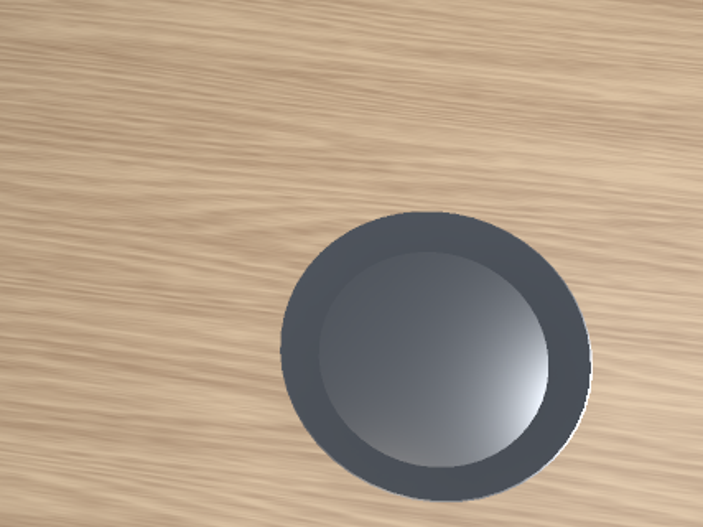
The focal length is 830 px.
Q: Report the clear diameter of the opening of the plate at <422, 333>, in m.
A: 0.217 meters
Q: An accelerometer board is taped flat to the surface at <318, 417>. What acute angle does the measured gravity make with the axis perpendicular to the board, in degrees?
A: 33°
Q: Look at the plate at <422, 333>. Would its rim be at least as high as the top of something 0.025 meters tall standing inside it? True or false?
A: false
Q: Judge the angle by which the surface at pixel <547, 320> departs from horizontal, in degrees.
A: 31°
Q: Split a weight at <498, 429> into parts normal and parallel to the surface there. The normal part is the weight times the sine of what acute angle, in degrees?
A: 90°
